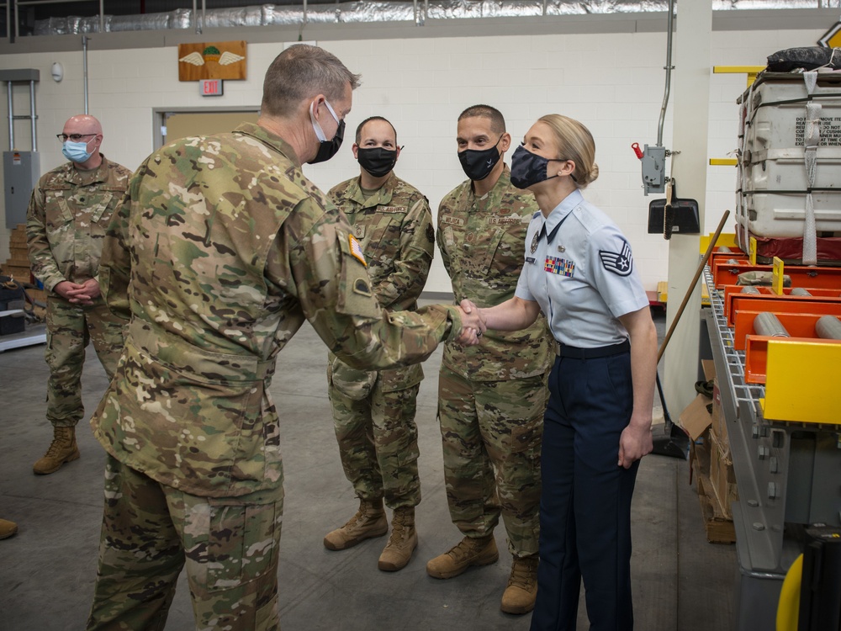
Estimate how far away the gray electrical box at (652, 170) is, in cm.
392.6
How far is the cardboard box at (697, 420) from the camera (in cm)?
360.2
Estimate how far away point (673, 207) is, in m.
4.004
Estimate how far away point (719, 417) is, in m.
3.021
